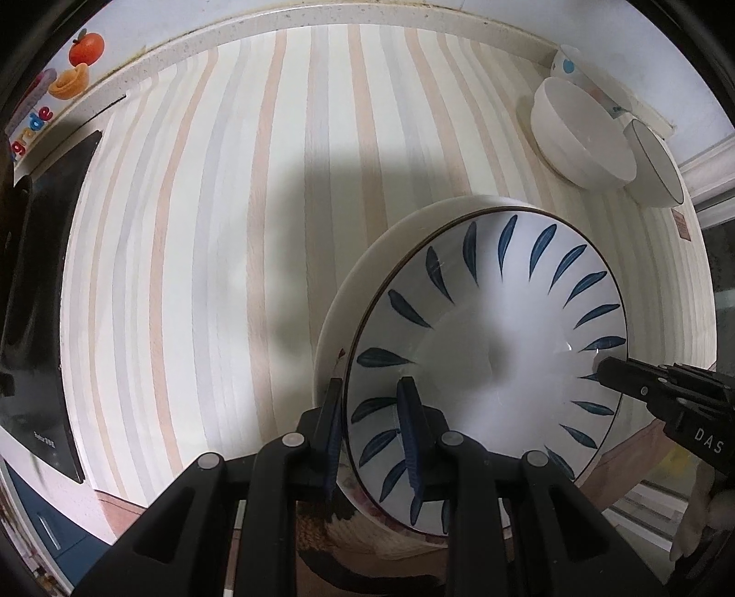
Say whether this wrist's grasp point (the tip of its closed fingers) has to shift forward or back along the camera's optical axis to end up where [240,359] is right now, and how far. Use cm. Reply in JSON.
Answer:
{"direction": "forward", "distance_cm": 3.2}

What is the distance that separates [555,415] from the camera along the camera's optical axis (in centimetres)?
14.5

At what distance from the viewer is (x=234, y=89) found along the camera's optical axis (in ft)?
0.580

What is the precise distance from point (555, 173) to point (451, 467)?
25.3cm

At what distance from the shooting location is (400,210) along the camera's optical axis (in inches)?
6.95

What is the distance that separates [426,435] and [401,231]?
0.085 meters

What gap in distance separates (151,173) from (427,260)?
0.238 meters

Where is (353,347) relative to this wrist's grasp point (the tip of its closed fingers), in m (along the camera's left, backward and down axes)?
(0.006, 0.018, -0.021)

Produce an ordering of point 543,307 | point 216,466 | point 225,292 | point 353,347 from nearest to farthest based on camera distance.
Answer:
point 216,466 < point 353,347 < point 543,307 < point 225,292

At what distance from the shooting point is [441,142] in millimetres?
183

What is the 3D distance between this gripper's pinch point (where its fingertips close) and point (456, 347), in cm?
5.1

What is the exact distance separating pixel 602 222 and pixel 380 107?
22.9cm

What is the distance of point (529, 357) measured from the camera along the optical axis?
149mm

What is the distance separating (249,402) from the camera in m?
0.161

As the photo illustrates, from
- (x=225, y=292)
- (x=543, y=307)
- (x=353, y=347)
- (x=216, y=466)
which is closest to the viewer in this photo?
(x=216, y=466)

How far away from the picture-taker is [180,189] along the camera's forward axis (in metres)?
0.168

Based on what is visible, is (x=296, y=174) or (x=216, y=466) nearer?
(x=216, y=466)

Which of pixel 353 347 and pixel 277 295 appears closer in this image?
pixel 353 347

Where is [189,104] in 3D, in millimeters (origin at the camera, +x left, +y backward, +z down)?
(173, -174, -200)

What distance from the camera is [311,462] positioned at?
71 millimetres

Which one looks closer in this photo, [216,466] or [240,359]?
[216,466]

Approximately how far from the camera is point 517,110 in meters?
0.194

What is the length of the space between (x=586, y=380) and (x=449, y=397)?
9.8 centimetres

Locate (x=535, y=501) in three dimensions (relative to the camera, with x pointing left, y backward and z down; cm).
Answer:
(-4.1, -4.9, 4.7)

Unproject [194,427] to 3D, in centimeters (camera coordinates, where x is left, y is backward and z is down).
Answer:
(12.1, -15.6, 8.0)

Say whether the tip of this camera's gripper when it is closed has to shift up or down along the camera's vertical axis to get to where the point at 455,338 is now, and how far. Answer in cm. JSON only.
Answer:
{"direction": "up", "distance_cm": 2.1}

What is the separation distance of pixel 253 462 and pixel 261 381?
0.325 ft
